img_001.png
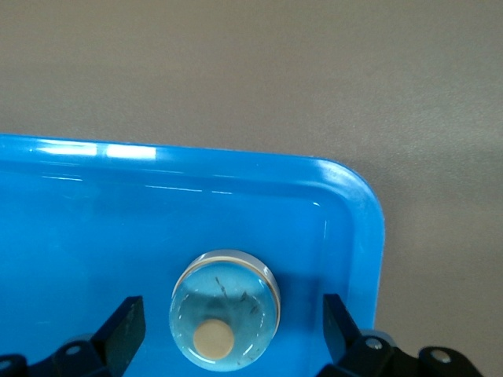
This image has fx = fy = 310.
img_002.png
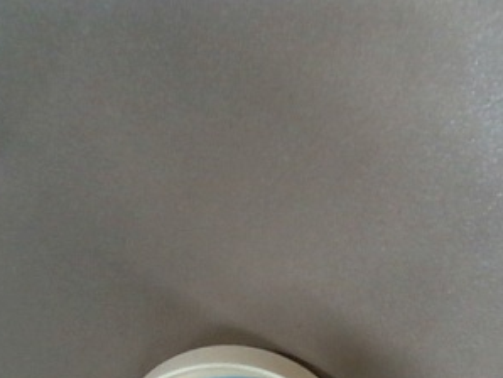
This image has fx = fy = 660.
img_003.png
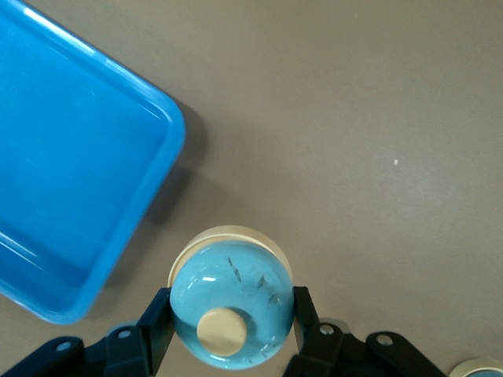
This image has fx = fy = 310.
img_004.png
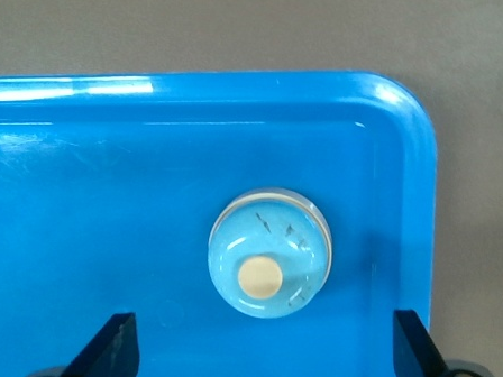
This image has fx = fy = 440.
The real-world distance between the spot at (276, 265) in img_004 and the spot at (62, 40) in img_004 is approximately 16.5 cm.
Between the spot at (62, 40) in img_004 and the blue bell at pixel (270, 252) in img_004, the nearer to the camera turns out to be the blue bell at pixel (270, 252) in img_004.
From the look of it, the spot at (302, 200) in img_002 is 15.0 cm from the camera.
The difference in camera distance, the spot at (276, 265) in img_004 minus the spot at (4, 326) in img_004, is -8.2 cm.
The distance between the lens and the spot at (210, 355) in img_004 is 25.7 cm.
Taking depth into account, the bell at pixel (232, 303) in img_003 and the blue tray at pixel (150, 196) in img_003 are 18.2 cm apart.
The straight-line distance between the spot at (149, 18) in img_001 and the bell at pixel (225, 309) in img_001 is 16.9 cm.
